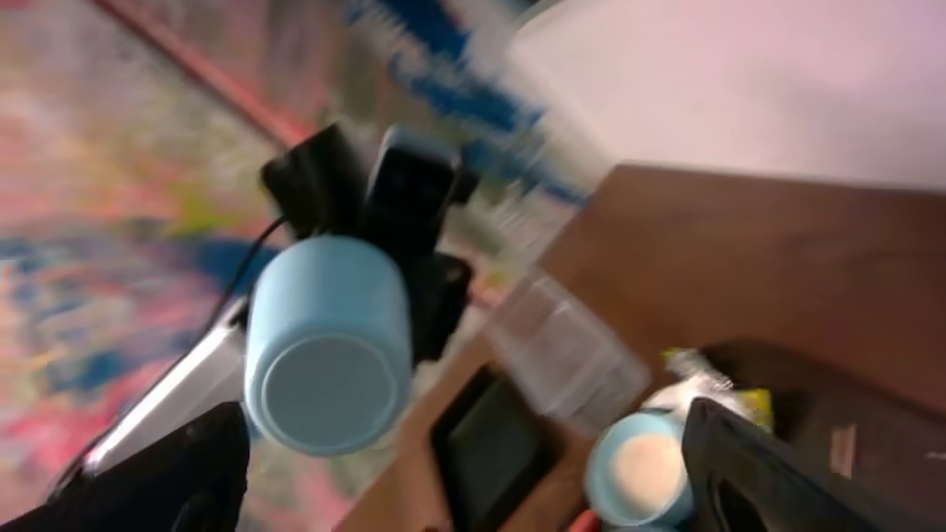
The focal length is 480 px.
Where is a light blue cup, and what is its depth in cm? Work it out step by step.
Pixel: (327, 382)
Endpoints: (247, 346), (410, 346)
Apparent size = 410 - 247 = 163 px
Physical size ~ 6.0 cm
Distance from the camera = focal length * physical size / apparent size = 480 * 6.0 / 163 = 17.7 cm
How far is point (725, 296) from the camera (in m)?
0.61
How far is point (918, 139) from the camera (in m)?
0.46
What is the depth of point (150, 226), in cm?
91.0
